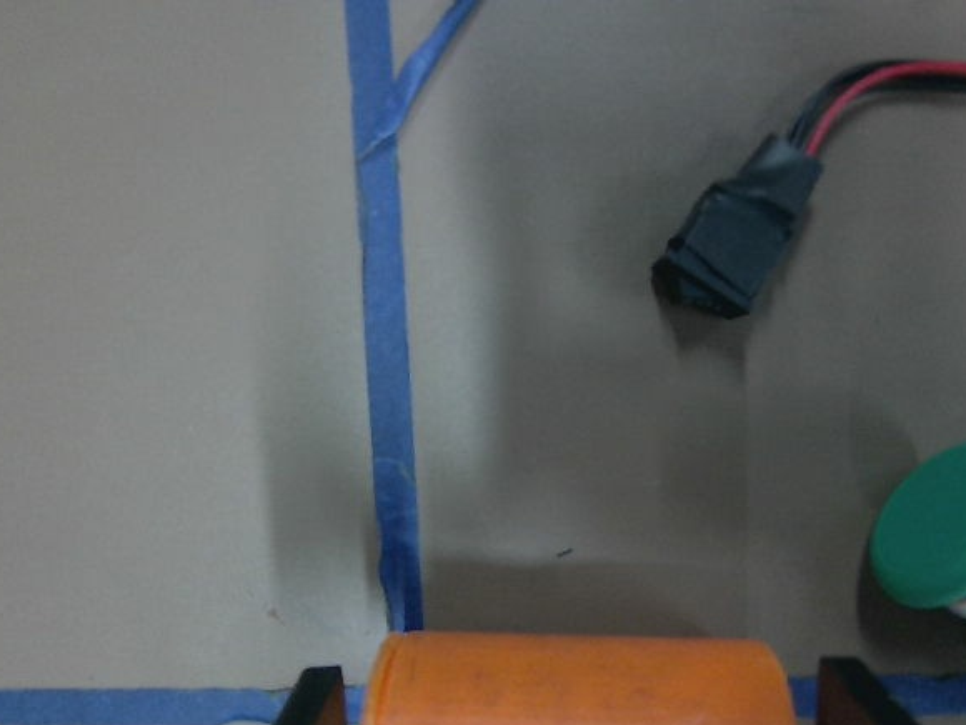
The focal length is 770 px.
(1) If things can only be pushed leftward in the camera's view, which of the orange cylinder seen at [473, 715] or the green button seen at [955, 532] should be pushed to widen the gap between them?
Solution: the orange cylinder
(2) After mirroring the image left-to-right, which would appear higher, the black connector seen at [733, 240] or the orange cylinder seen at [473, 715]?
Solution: the black connector
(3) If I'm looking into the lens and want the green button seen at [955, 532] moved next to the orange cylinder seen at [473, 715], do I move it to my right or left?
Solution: right
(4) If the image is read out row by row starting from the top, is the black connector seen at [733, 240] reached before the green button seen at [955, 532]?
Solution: yes
